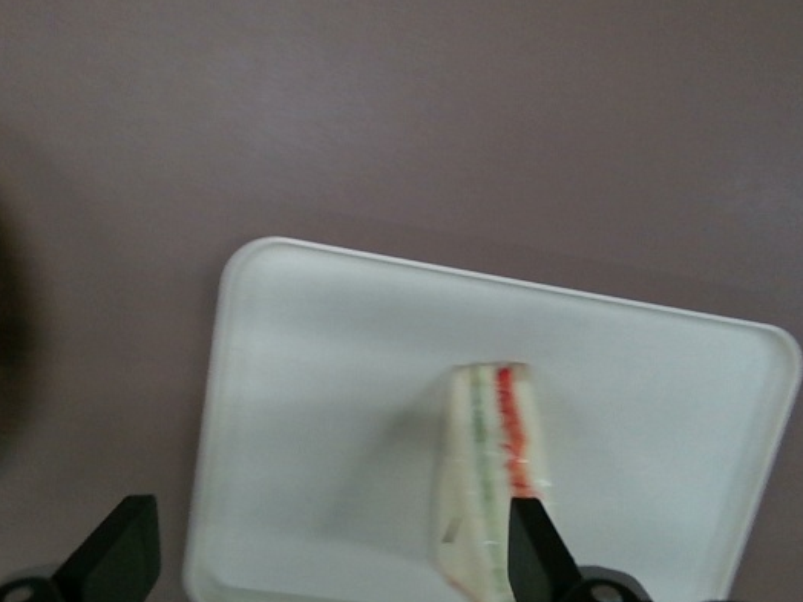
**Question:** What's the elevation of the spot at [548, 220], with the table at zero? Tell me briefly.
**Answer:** Relative to the table, the height of the spot at [548, 220] is 0.0 centimeters.

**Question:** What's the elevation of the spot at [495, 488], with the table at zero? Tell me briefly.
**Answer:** Measured up from the table, the spot at [495, 488] is at 4.7 centimeters.

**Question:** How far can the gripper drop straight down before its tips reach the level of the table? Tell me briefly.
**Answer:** To bring its tips level with the table, the hand must descend 21.6 centimeters.

